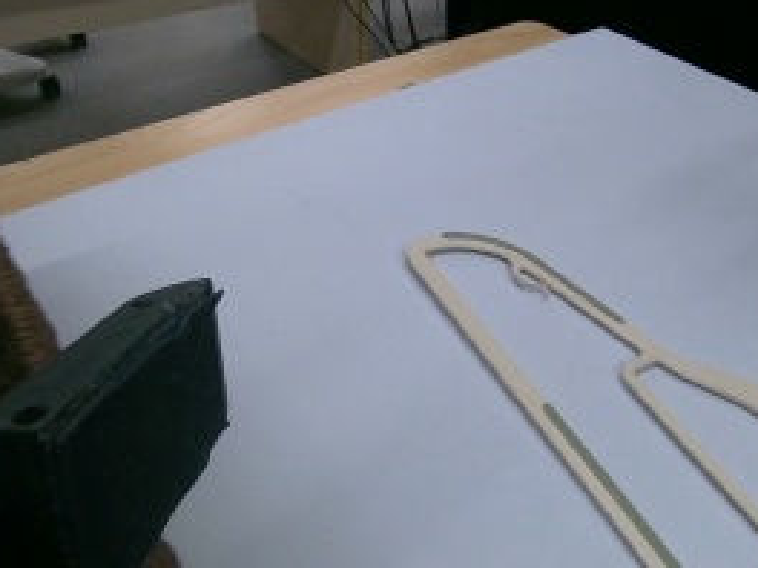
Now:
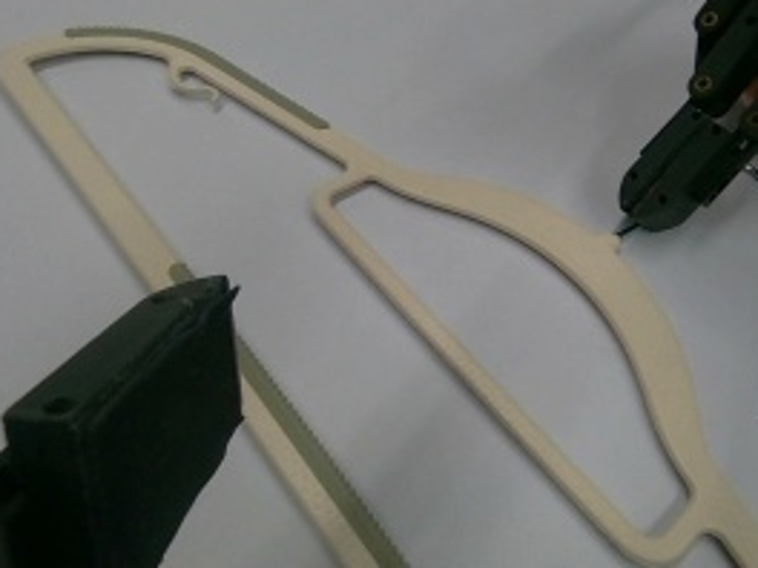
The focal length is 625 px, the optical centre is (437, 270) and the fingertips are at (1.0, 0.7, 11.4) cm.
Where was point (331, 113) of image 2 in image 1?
[623, 311]
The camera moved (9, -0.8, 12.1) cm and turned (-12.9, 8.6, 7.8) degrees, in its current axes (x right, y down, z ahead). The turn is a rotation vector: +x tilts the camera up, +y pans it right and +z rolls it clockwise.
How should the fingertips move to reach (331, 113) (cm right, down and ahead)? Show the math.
Match in image 1: (623, 311)
Lens distortion: small
Corrected for the turn = (623, 311) rotated by (12.9, -8.6, -7.8) degrees = (521, 151)
Parallax in x = 521 - 331 = 190 px
Pixels from centre = 521 - 437 = 84 px
Depth = (focal length * move right - pixels from centre * move ahead) / parallax = (625 * 9 - 84 * 12.1) / 190 = (5625 - 1016.4) / 190 = 4608.6 / 190 = 24.3 cm
Right of the camera = (x - centre x) * depth / focal length = (331 - 437) * 24.3 / 625 = -4.1 cm
Down from the camera = (y - centre y) * depth / focal length = (113 - 270) * 24.3 / 625 = -6.1 cm
Offset = (right, down, depth) - fingertips = (-4.1, -6.1, 24.3) - (1.0, 0.7, 11.4) = (-5.1, -6.8, 12.9) cm
Would the fingertips close on that exact spot? no
